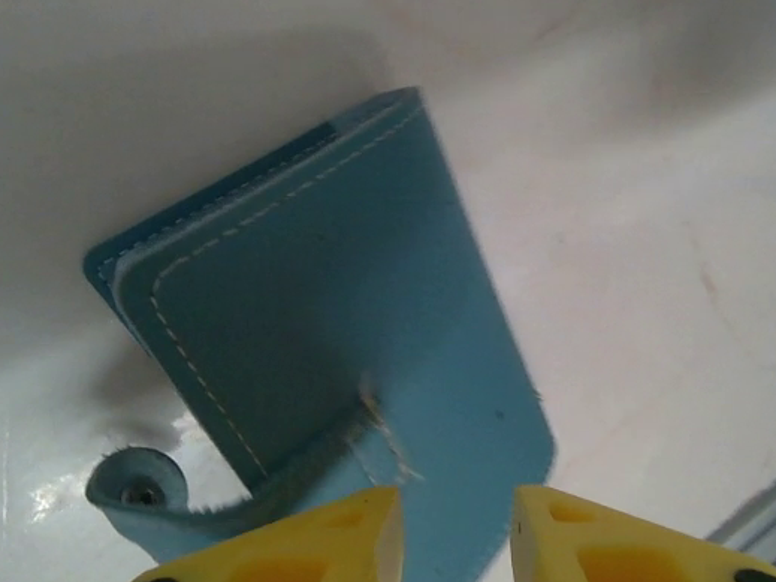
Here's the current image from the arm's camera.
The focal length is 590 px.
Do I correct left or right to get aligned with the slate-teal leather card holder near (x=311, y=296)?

Hmm, left.

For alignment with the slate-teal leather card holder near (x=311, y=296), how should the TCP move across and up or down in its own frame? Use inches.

It's 1.0 in left and 1.0 in up.

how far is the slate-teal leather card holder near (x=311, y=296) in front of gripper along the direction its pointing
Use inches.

I'd say 1.0 in.

